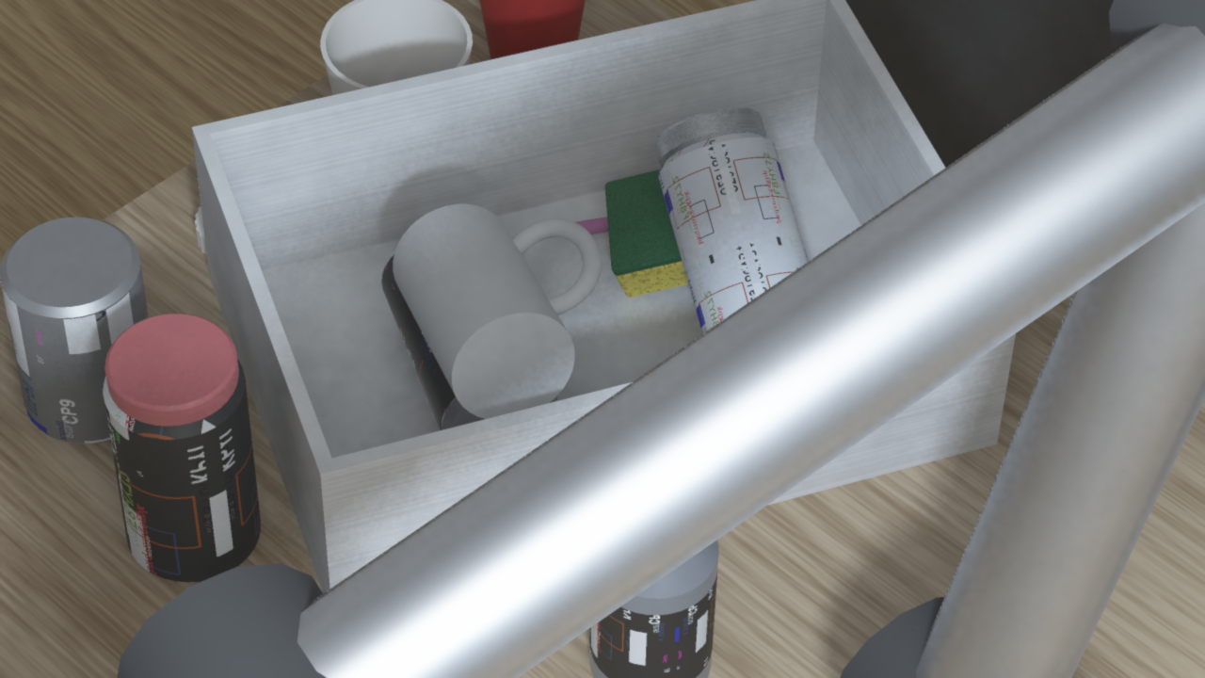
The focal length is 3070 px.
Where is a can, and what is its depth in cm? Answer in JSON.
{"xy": [70, 319], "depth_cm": 160.3}
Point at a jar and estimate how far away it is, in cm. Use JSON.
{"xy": [182, 447], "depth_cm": 153.2}
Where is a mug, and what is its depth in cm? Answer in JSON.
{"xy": [491, 305], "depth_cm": 154.9}
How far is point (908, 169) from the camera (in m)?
1.699
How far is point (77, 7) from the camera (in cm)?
306.8
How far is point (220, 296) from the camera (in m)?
1.738
